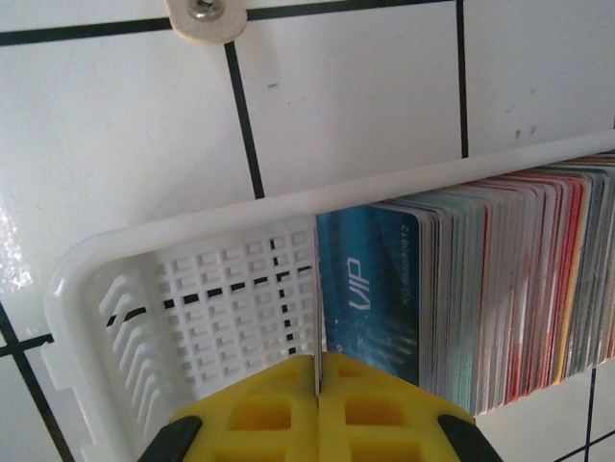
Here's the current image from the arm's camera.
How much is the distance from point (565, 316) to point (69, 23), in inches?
About 7.9 in.
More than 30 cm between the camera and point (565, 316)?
No.
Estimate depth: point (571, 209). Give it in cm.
About 13.1 cm.
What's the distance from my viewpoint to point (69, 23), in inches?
About 4.7 in.
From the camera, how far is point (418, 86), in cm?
About 16.2 cm.
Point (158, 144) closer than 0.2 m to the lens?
Yes.
